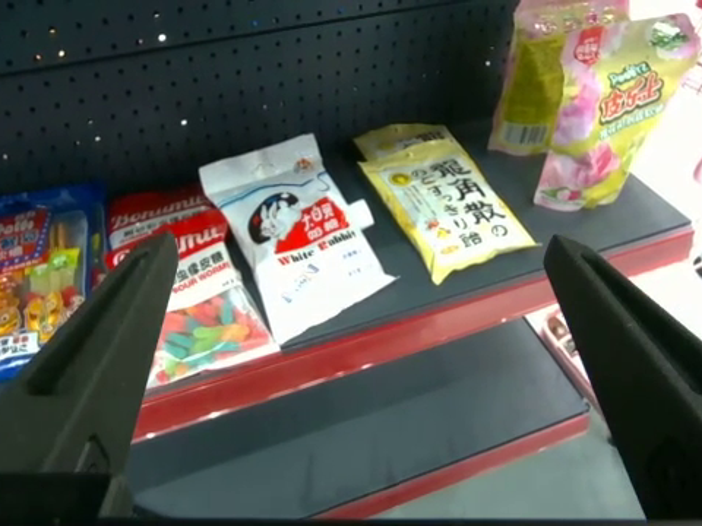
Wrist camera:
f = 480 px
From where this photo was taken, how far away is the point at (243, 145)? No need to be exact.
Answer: 24 inches
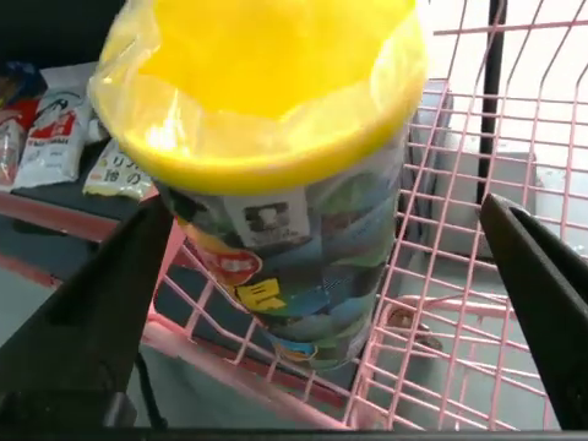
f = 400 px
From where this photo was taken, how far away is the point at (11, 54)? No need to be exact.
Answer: 33 inches
